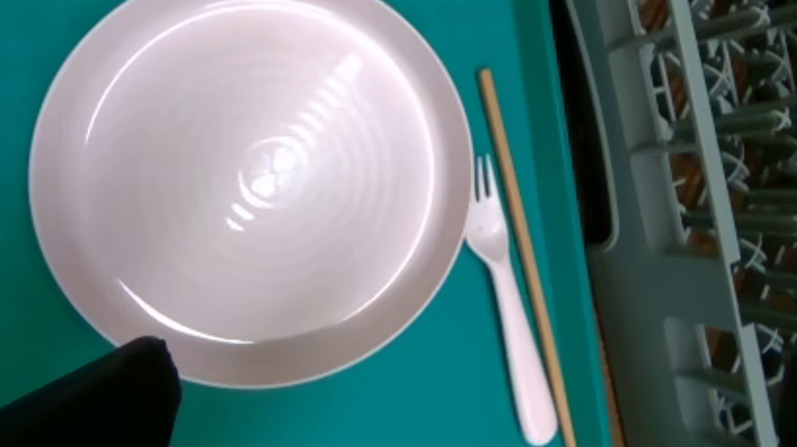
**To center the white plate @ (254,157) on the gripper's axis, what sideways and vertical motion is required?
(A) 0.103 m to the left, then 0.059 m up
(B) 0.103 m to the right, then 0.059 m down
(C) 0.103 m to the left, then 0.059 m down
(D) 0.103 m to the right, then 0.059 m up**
C

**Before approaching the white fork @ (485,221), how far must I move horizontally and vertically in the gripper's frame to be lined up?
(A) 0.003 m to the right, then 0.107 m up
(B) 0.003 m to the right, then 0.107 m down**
B

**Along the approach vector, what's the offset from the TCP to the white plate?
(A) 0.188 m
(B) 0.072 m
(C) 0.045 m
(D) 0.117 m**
A

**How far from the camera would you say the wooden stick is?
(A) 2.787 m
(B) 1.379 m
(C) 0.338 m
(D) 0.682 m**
C

